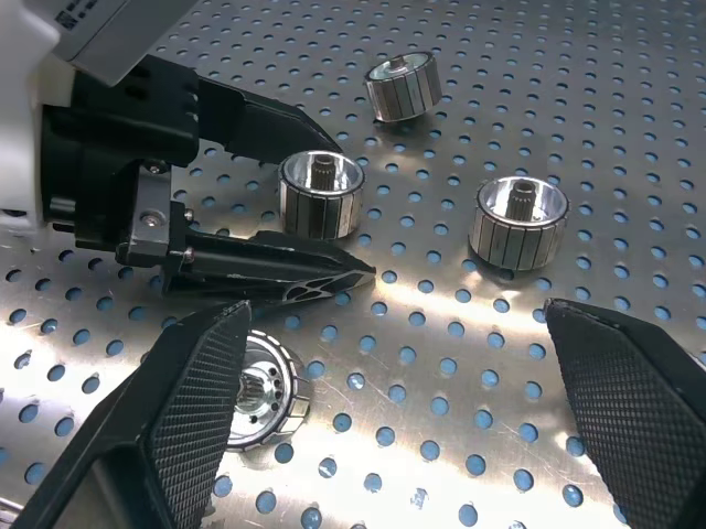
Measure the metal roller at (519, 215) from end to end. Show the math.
Physical span ≈ 3.8 cm
Edges: (510, 268), (527, 178)
Span in pixels = √((527 − 510)² + (268 − 178)²) = 92 px
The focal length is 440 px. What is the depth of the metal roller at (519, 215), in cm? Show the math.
Distance from the camera = focal length × physical span ÷ span in pixels = 440 × 3.8 ÷ 92 = 18.2 cm
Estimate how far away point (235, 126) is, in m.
0.197
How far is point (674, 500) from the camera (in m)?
0.063
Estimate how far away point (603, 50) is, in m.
0.294
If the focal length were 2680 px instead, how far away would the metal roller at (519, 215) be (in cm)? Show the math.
Distance from the camera = focal length × physical span ÷ span in pixels = 2680 × 3.8 ÷ 92 = 110.7 cm
